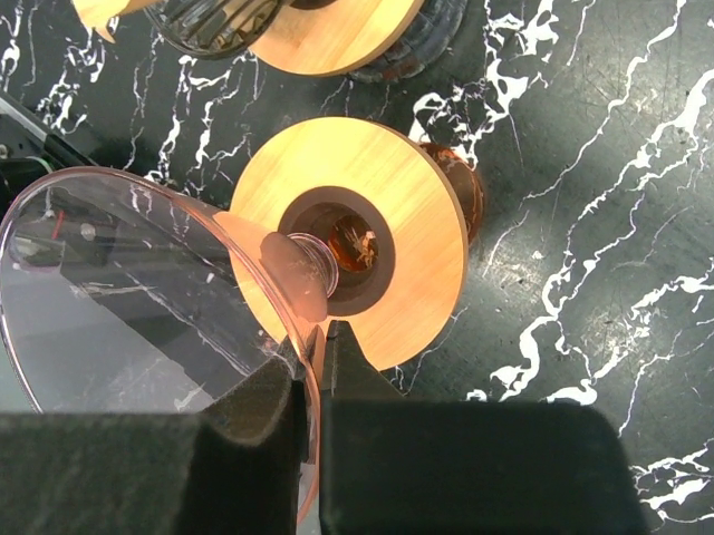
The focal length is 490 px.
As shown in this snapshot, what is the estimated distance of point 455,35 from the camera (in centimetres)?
31.3

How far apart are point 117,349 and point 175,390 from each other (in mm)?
25

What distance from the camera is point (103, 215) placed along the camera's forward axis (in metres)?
0.140

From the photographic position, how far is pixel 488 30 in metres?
0.304

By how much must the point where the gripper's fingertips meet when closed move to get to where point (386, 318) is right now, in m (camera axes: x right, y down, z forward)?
(0.024, 0.004, 0.070)

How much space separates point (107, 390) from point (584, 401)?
0.300 metres

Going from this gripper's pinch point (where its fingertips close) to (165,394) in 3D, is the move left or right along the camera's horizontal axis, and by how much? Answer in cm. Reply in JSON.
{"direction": "left", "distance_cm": 5.6}

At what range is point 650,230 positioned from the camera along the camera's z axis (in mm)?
294

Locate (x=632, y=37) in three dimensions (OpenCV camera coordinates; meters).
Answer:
(0.156, -0.130, 0.276)

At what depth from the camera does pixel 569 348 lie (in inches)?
12.93

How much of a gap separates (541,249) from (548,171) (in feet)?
0.166

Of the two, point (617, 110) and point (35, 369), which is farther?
point (617, 110)

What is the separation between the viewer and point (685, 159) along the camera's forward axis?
279 millimetres

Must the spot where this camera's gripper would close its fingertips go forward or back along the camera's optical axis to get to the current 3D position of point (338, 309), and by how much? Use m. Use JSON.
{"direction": "forward", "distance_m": 0.079}

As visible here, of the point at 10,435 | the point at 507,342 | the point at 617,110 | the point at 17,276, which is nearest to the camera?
the point at 10,435

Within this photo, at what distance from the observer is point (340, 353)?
109mm

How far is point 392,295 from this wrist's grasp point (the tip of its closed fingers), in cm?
7.2

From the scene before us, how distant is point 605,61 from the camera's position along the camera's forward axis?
0.931 feet

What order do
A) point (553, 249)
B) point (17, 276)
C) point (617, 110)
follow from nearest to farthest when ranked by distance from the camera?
1. point (17, 276)
2. point (617, 110)
3. point (553, 249)

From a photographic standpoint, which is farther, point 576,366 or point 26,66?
point 26,66

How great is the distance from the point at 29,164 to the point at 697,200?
1.814 feet

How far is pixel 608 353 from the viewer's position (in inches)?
12.57

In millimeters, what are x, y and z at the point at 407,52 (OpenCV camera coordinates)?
(31, -130, 295)

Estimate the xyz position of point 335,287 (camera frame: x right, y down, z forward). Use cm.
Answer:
(-1.0, 0.9, 22.8)

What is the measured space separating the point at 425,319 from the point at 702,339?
200 millimetres

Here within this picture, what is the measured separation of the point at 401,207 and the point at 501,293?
0.163 m

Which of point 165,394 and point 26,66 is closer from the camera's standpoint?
point 165,394
